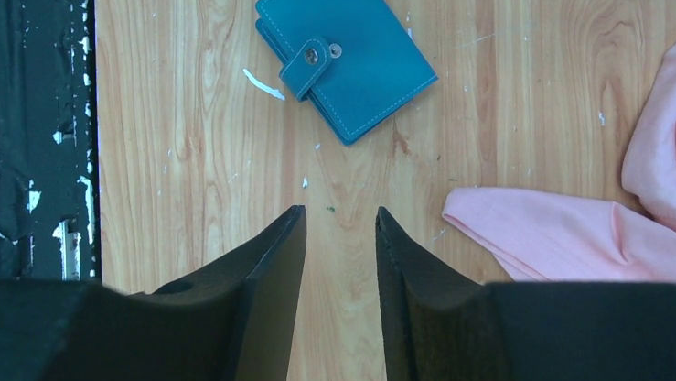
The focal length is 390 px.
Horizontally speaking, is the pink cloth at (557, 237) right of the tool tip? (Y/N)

Y

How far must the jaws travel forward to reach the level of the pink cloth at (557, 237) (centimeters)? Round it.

6 cm

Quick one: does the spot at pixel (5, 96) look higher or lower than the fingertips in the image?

higher

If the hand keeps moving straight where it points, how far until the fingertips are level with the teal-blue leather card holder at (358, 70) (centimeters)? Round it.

13 cm

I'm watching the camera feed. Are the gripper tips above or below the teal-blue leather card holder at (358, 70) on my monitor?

below

